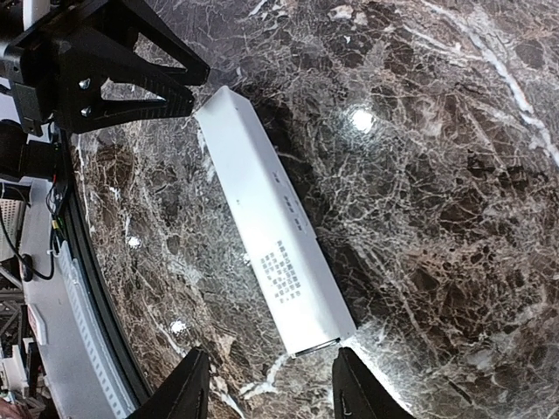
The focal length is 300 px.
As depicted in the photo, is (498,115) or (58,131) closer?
(498,115)

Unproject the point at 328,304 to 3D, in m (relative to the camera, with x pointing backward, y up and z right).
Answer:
(-0.123, -0.040, 0.025)

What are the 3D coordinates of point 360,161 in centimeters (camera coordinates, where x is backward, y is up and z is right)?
(-14.3, 2.4, 4.4)

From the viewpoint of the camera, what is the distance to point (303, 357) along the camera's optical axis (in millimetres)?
151

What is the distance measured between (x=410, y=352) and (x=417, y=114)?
0.11 m

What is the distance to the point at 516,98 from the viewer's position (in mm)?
98

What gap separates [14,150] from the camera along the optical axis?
0.33m

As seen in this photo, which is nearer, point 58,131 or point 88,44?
point 88,44

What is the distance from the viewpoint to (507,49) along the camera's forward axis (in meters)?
0.10

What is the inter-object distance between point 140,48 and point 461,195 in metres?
0.35

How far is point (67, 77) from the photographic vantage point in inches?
4.66

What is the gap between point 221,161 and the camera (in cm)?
16.2

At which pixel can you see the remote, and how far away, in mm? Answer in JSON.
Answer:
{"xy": [271, 236], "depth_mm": 139}

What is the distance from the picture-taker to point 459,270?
0.367 ft

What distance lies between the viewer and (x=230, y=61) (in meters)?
0.20

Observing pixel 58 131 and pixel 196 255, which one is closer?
pixel 196 255

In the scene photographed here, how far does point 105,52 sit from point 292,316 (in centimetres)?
15.4

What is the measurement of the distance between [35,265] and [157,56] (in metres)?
0.56
